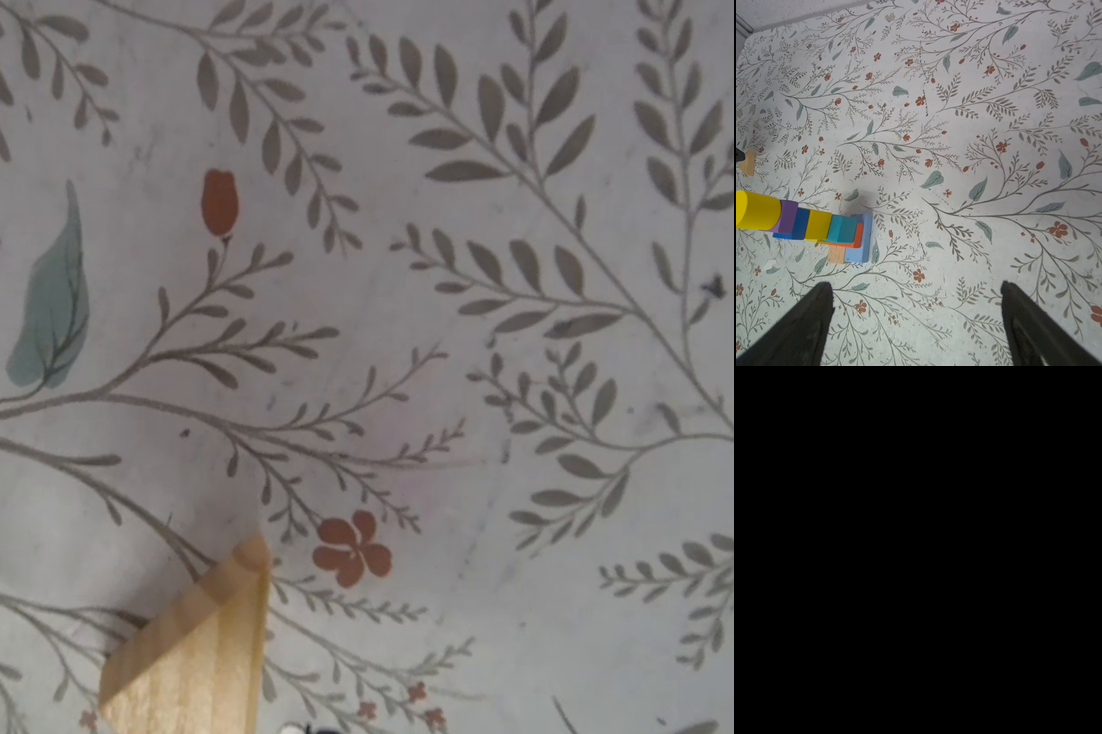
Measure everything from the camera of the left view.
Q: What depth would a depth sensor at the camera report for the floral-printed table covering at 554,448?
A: approx. 127 millimeters
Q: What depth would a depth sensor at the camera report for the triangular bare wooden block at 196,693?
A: approx. 99 millimeters
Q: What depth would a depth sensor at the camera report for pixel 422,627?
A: approx. 126 millimeters
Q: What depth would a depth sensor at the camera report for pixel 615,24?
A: approx. 118 millimeters
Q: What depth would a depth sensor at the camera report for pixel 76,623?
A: approx. 105 millimeters
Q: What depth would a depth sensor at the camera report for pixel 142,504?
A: approx. 105 millimeters
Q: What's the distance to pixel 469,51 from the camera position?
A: approx. 112 millimeters
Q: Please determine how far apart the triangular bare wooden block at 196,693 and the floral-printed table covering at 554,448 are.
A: approx. 76 millimeters
